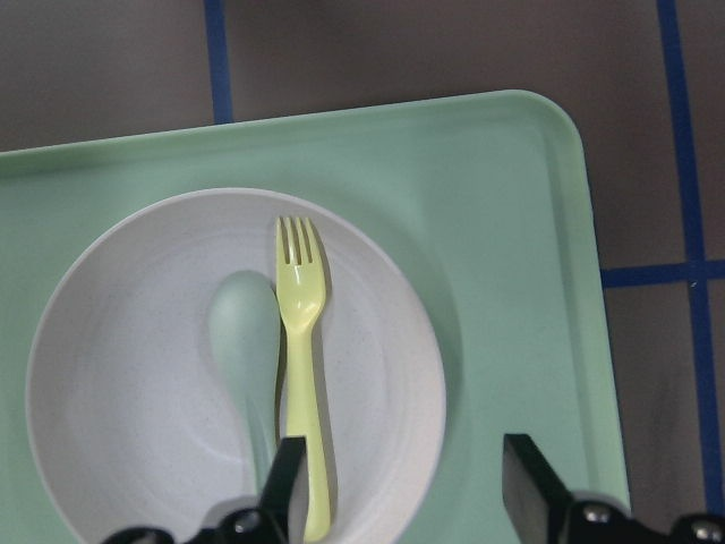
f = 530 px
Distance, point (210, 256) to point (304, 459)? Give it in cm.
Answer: 15.1 cm
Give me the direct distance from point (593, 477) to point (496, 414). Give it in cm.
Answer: 5.8 cm
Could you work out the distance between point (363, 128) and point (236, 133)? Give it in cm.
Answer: 6.7 cm
